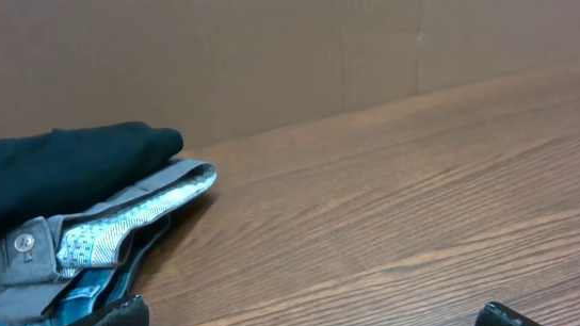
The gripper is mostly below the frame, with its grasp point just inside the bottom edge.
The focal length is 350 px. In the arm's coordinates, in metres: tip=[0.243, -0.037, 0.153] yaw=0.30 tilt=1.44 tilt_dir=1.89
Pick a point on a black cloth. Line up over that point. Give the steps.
Black cloth: at (44, 175)
Spot straight below the gripper: below the picture
Offset right in the picture ≈ -0.244 m
Offset up in the picture ≈ 0.198 m
Picture right, in the arm's axes = (cos(yaw), sin(yaw)) = (cos(0.30), sin(0.30)) = (0.955, 0.296)
Picture up, in the arm's axes = (-sin(yaw), cos(yaw)) = (-0.296, 0.955)
Move = offset right × picture right + offset up × picture up = -0.244 × (0.955, 0.296) + 0.198 × (-0.296, 0.955) = (-0.292, 0.117) m
New position = tip + move = (0.243, -0.037) + (-0.292, 0.117) = (-0.049, 0.080) m
Length of the move = √((-0.292)² + 0.117²) = 0.315 m
Lined up before moving (within 0.02 m)? 0.315 ≥ 0.02, so no
